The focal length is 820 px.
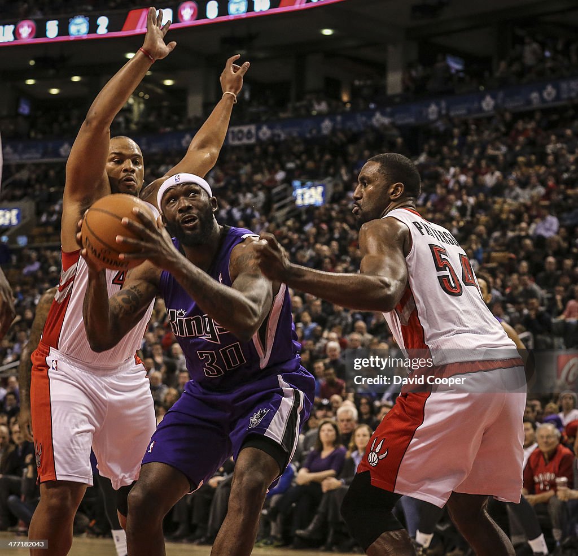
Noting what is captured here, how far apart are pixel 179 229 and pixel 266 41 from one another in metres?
23.7

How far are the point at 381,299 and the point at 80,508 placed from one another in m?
8.00

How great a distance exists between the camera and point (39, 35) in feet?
84.3

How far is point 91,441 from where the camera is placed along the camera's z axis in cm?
429

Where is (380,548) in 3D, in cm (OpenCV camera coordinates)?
(38, 113, 343)

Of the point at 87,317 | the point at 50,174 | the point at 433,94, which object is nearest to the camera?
the point at 87,317

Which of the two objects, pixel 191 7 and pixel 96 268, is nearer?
pixel 96 268

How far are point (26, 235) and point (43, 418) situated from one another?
23.9 metres

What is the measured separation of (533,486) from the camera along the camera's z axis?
779cm

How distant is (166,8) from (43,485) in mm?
22115

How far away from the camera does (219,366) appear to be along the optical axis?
13.0 feet

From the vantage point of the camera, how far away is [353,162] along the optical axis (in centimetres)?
2245

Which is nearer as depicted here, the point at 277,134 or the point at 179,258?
the point at 179,258

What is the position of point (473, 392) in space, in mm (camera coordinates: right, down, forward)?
(797, 493, 3541)

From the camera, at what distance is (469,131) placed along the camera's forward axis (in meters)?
21.1

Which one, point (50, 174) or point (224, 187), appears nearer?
point (224, 187)

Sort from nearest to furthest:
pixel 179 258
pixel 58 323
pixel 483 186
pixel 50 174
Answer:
pixel 179 258
pixel 58 323
pixel 483 186
pixel 50 174

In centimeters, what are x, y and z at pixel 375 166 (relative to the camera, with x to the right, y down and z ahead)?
(42, -55, 404)

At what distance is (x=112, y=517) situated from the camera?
543 cm

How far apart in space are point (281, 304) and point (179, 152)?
22496 millimetres

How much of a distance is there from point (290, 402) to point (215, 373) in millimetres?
398

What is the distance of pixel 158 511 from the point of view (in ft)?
12.2

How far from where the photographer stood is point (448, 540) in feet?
26.8
